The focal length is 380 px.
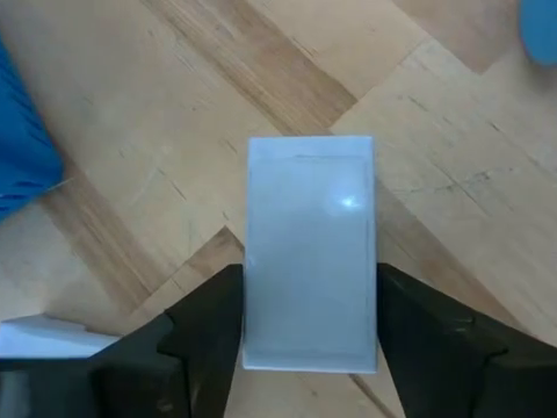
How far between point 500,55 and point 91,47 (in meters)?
0.126

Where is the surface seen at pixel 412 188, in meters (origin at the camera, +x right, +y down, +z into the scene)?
(0.037, -0.006, 0.104)

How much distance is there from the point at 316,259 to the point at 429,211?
0.116 ft

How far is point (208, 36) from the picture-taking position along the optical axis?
0.118 meters

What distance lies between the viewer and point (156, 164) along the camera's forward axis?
0.378ft

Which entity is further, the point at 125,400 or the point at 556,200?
the point at 556,200

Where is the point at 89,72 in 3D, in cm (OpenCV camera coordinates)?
(-6.2, -4.4, 12.2)

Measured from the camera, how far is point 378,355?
0.328 ft

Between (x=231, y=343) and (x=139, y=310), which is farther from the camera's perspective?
(x=139, y=310)

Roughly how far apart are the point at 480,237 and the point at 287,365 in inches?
2.42

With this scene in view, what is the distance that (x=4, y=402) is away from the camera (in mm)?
35

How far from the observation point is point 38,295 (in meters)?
0.115

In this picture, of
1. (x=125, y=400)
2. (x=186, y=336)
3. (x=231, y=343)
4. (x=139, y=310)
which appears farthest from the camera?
(x=139, y=310)

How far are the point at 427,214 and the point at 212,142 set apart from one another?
2.57 inches

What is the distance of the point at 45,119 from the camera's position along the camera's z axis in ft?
0.400

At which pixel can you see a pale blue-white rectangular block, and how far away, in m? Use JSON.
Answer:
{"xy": [310, 232], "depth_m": 0.095}

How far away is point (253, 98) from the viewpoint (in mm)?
114

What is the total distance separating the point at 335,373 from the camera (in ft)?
0.332
